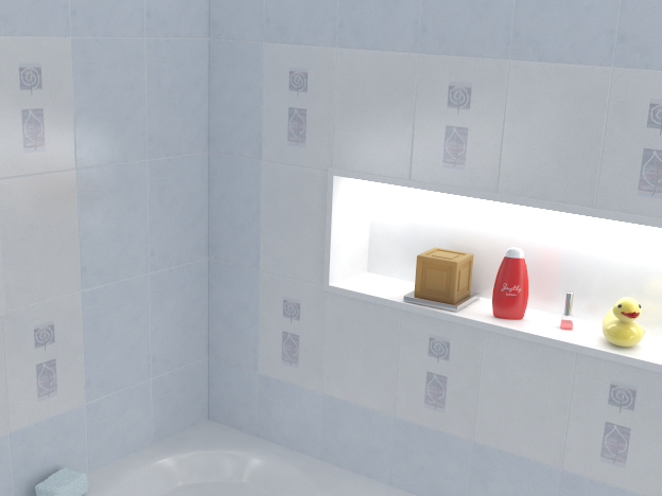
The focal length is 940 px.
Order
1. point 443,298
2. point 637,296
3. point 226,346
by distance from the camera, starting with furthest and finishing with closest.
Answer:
point 226,346, point 443,298, point 637,296

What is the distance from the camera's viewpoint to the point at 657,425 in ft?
7.20

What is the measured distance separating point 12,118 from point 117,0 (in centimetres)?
44

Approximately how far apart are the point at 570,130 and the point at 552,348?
0.53 metres

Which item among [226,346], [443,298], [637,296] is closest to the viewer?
[637,296]

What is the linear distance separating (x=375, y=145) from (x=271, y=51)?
1.40 ft

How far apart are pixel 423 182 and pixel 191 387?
3.53 feet

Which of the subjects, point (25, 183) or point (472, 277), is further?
point (472, 277)

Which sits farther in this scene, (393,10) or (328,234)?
(328,234)

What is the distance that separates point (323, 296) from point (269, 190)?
35 cm

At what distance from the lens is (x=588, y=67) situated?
7.09 feet

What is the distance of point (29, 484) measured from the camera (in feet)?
8.30

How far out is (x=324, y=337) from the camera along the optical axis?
9.02 ft

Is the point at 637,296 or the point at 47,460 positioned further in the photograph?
the point at 47,460

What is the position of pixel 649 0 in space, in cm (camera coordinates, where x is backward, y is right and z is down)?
(-206, 69, -53)

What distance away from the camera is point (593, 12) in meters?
2.13

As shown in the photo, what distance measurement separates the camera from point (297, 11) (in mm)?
2610

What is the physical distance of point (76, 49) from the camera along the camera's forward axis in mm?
2435

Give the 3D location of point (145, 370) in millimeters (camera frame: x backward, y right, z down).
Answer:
(-2826, -558, 370)

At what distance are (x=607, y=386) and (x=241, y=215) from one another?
3.93 feet

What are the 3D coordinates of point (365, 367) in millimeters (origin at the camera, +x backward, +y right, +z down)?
(-2677, 99, 342)

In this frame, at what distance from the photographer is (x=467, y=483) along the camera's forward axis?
2538 millimetres

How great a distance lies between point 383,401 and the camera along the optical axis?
2661 mm
